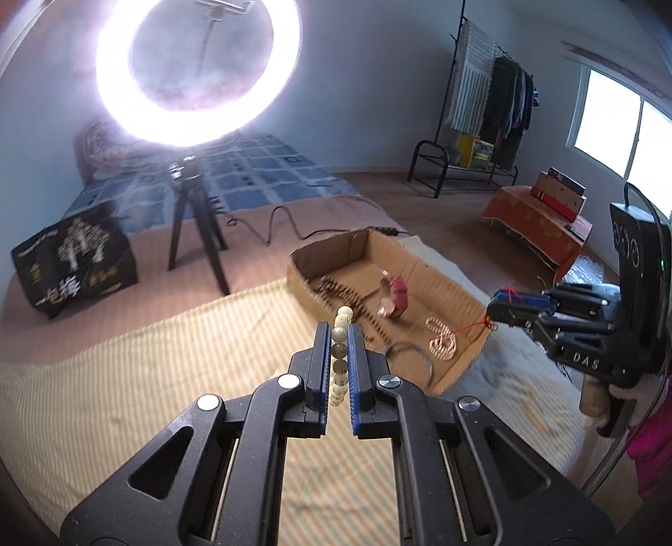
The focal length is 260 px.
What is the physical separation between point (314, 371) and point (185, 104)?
318mm

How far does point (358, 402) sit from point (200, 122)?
1.083 feet

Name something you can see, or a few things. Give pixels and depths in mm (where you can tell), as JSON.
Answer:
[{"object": "clear bangle", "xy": [410, 357]}, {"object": "cardboard box", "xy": [428, 285], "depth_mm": 383}, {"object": "cream bead bracelet", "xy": [341, 361]}]

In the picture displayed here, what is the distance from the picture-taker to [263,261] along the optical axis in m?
0.439

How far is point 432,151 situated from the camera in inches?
75.81

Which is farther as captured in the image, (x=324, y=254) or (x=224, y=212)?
(x=224, y=212)

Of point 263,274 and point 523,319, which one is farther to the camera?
point 263,274

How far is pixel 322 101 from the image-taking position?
1.507 meters

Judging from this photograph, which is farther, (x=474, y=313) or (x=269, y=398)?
(x=474, y=313)

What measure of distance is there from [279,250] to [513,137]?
2.514 m

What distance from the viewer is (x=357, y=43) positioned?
128.6cm

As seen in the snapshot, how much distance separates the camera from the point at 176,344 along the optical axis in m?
0.274

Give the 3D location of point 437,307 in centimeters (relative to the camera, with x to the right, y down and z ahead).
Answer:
(15.6, 6.6, 37.8)

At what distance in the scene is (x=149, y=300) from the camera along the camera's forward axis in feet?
1.056

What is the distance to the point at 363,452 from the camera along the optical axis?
0.696ft

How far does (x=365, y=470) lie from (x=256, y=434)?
219mm

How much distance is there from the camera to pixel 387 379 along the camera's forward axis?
80mm

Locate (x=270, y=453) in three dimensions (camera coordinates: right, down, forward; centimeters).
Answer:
(-1.6, 4.6, 4.9)
